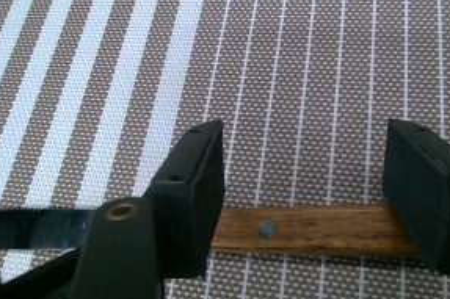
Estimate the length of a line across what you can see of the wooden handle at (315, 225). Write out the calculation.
Real span ≈ 1.5 cm
Edge pixels: (315, 205), (315, 254)
Apparent span = 254 - 205 = 49 px
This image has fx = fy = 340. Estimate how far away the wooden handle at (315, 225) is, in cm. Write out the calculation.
Distance from the camera = focal length × real span / apparent span = 340 × 1.5 / 49 = 10.4 cm
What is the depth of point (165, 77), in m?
0.145
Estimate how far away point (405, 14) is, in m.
0.140
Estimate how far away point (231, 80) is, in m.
0.141
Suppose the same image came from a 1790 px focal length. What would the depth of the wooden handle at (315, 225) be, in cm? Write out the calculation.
Distance from the camera = focal length × real span / apparent span = 1790 × 1.5 / 49 = 54.8 cm
